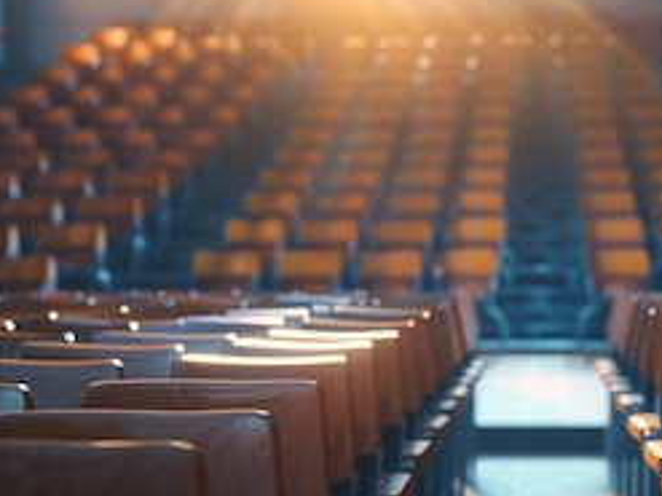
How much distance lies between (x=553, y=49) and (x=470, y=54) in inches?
28.6

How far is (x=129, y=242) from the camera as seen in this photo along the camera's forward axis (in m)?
7.89

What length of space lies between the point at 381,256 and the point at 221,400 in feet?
17.5

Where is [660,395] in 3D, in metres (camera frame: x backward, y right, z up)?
(-3.35, 0.84, -0.38)

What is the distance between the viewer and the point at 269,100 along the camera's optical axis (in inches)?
421

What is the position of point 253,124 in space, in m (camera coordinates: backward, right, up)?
(-10.19, -0.57, 0.92)

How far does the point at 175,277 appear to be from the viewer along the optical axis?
7.78 m

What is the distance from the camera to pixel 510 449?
5.08 m

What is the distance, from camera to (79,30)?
1317 centimetres

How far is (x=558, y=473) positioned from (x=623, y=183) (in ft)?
11.5

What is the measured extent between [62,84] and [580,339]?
18.3ft

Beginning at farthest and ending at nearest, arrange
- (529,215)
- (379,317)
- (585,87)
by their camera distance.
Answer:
(585,87), (529,215), (379,317)

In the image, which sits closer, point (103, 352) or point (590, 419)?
point (103, 352)

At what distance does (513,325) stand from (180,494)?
20.2ft

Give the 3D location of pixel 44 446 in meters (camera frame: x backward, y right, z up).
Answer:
(-1.21, -0.25, -0.17)

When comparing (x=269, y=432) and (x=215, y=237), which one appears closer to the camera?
(x=269, y=432)

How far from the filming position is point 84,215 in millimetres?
8009

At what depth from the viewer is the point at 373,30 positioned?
1226 cm

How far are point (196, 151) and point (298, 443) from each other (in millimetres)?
7389

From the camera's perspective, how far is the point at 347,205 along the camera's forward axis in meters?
7.92

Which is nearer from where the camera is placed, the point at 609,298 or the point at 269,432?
the point at 269,432

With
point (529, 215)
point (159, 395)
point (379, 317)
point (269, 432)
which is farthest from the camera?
point (529, 215)

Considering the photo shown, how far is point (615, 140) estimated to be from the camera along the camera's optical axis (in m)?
8.76
